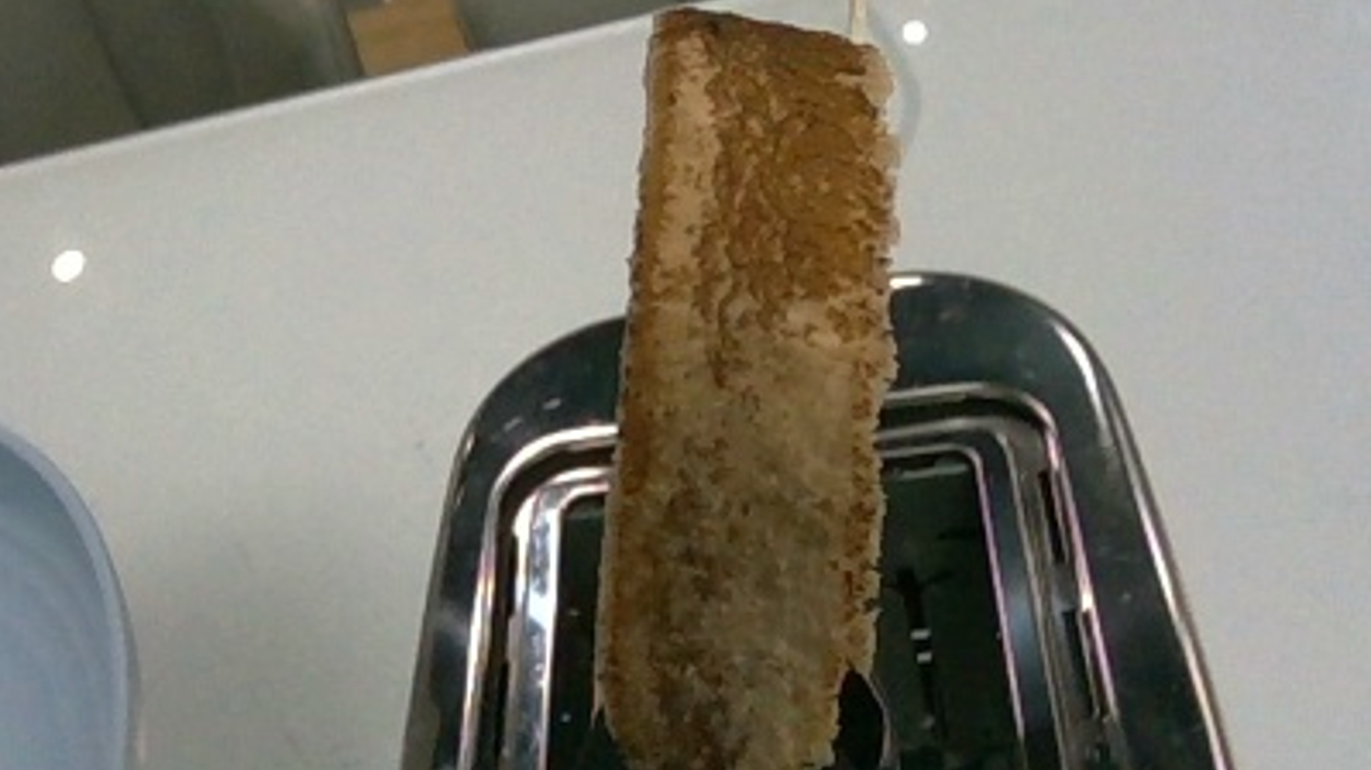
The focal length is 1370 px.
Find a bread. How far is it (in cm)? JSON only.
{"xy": [740, 565], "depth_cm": 8.7}
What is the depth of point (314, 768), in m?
0.51
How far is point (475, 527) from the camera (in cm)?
31.0
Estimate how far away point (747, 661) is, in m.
0.09
